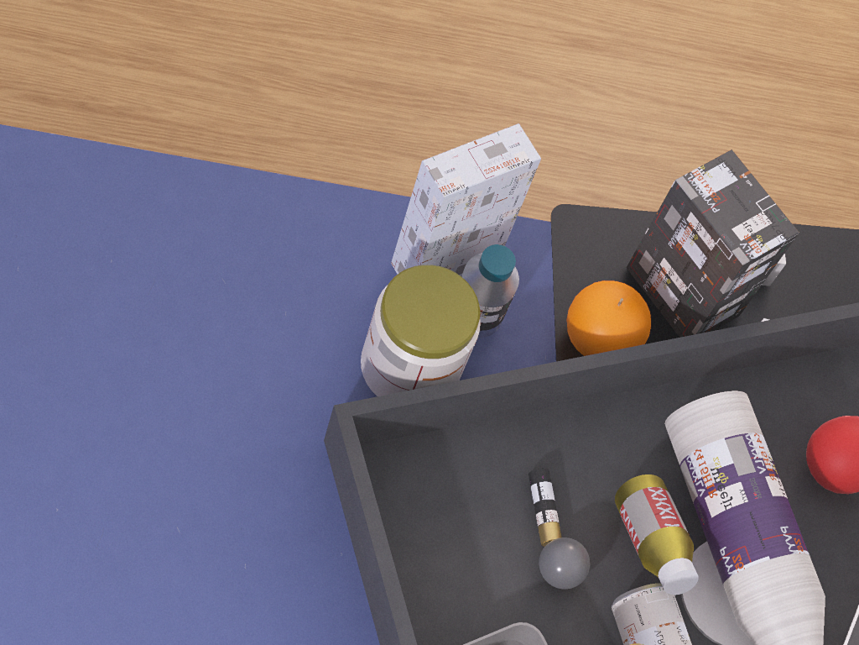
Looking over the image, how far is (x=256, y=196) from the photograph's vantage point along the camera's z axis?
1569 mm

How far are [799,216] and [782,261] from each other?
0.888 metres

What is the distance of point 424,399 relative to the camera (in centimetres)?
142.0

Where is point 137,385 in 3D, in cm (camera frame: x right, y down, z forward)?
(-25.1, 5.4, 146.6)

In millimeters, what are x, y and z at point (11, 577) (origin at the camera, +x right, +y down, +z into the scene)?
(-336, 205, 1373)

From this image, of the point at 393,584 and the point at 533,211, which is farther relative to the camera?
the point at 533,211

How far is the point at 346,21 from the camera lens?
96.84 inches

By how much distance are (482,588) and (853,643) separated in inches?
12.12

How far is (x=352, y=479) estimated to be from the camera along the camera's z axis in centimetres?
138.5

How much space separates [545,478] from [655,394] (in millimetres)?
146

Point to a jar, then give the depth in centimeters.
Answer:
(420, 331), 140.2 centimeters

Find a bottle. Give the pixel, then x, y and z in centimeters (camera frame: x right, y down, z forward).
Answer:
(658, 532), at (18.8, 17.3, 140.6)

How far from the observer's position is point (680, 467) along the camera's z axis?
1477mm

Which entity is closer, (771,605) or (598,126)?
(771,605)

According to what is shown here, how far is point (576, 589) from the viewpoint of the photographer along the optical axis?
1.444 metres

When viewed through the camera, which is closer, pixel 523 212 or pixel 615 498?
pixel 615 498

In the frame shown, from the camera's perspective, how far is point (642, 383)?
5.018 feet

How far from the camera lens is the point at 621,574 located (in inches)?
57.37
